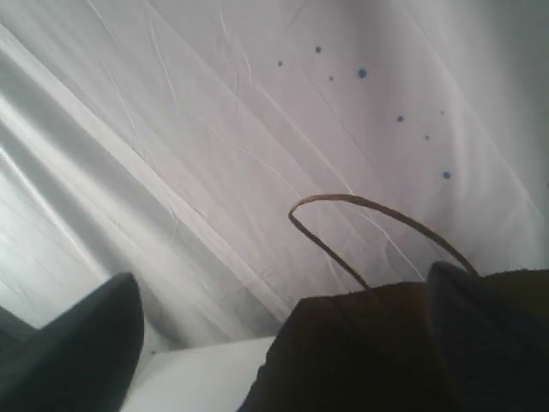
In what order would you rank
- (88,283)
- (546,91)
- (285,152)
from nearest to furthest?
(546,91) → (285,152) → (88,283)

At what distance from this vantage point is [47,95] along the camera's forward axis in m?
0.756

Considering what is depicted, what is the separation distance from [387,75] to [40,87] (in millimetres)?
600

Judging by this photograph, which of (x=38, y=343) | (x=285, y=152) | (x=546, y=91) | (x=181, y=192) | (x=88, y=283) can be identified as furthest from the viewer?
(x=88, y=283)

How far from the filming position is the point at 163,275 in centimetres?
94.1

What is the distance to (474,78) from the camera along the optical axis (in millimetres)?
462

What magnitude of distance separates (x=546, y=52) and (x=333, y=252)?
410 millimetres

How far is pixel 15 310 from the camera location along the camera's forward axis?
1198mm

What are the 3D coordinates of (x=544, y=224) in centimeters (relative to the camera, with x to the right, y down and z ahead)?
(32.8, 4.5, 51.7)

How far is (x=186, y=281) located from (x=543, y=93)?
0.739 m

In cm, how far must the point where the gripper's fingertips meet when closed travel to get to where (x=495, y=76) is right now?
43.3

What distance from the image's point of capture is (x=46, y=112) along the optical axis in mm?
779

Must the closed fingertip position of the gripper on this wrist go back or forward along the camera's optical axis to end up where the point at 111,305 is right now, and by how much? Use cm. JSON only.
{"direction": "back", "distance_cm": 2.6}

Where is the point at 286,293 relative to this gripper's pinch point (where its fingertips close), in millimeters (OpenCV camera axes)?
(25, 174, 702)

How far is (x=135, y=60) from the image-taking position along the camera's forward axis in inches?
25.23

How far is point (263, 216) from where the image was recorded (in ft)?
2.393

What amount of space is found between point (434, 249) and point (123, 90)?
1.780 feet

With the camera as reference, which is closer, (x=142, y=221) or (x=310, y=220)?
(x=310, y=220)

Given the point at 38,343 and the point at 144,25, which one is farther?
the point at 144,25

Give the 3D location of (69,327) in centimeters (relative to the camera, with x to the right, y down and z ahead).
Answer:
(-4.0, 2.7, 8.4)

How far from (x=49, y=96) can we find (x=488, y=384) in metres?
0.833

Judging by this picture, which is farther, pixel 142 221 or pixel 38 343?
pixel 142 221

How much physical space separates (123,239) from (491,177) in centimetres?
72.2

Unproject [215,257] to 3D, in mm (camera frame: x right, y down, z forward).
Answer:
(-115, 138, 840)

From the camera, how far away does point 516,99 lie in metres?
0.455

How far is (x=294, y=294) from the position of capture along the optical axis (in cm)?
81.5

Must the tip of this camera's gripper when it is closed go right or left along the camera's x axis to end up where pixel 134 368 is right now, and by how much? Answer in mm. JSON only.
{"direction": "left", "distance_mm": 34}
